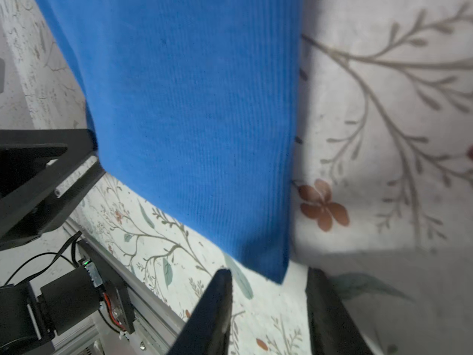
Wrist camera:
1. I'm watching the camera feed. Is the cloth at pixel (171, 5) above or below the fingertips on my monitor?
above
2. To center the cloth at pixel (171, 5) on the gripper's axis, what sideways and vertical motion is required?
left: 1.2 in, then up: 3.4 in
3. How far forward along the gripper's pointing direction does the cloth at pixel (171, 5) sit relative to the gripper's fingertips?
1.2 in
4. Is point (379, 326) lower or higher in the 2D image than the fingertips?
lower
